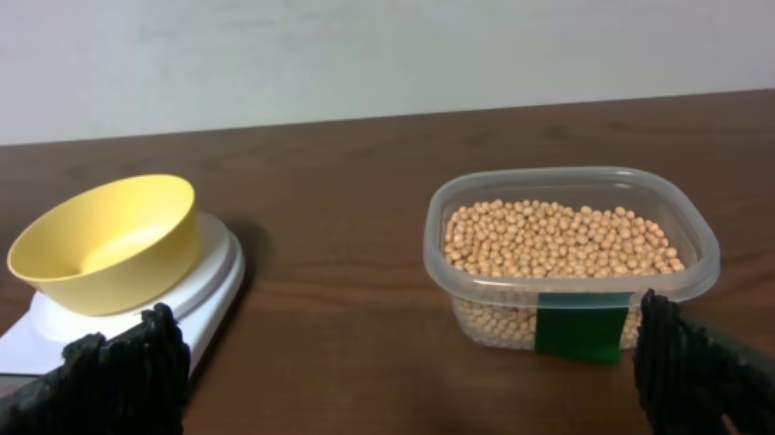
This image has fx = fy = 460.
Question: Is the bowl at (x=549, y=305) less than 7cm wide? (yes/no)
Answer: No

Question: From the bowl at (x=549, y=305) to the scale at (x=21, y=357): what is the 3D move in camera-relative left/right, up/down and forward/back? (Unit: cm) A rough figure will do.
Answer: 33cm to the left; 6cm down; 8cm forward

